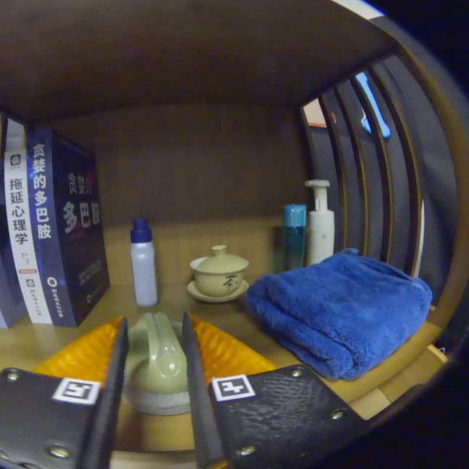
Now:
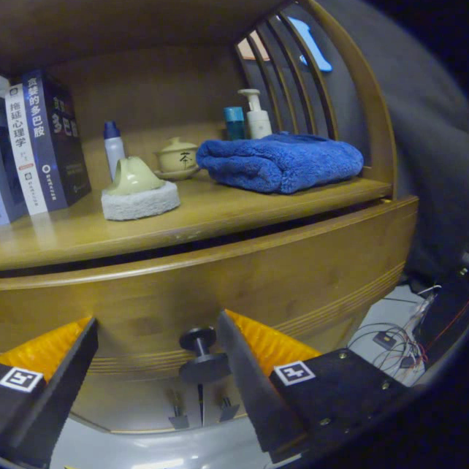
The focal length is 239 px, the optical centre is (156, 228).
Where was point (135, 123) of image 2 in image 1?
[172, 210]
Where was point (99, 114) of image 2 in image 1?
[129, 193]
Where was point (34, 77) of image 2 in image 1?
[42, 142]
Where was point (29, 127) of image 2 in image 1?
[32, 221]
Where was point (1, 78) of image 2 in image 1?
[10, 122]
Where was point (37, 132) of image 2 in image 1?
[42, 232]
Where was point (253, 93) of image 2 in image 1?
[322, 185]
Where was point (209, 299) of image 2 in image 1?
out of view
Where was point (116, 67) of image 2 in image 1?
[157, 131]
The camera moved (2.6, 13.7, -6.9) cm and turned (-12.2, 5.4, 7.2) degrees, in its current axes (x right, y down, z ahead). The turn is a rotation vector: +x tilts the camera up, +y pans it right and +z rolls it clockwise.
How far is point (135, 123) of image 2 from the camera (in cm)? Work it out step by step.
Same point in image 1: (172, 210)
Lens distortion: too large to triangulate
Depth by eye ≈ 46.3 cm
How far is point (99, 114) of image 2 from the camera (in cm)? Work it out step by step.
Same point in image 1: (129, 193)
Lens distortion: too large to triangulate
Depth by eye ≈ 44.8 cm
